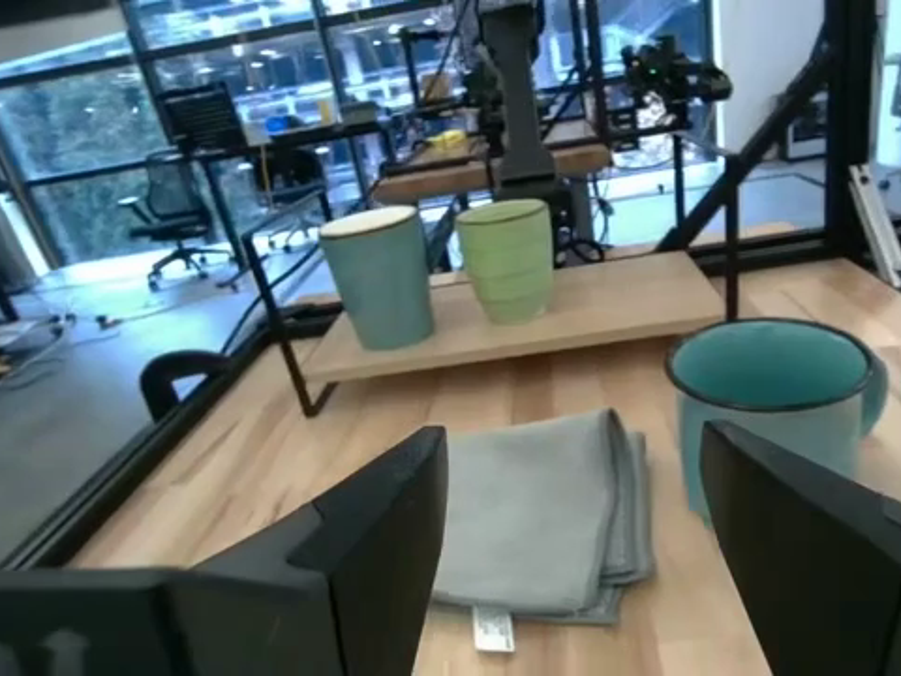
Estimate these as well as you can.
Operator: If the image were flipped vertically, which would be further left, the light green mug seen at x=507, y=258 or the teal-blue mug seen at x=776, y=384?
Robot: The light green mug
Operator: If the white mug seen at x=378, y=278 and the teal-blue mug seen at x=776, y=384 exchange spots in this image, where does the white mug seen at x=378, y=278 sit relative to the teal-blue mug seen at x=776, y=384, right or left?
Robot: Right
